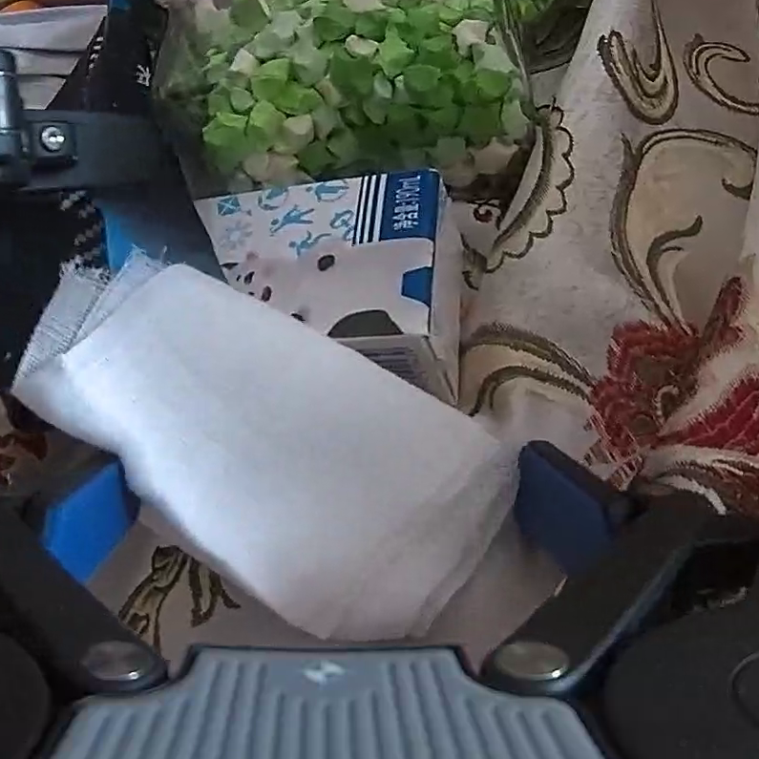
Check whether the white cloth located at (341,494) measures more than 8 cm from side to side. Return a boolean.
False

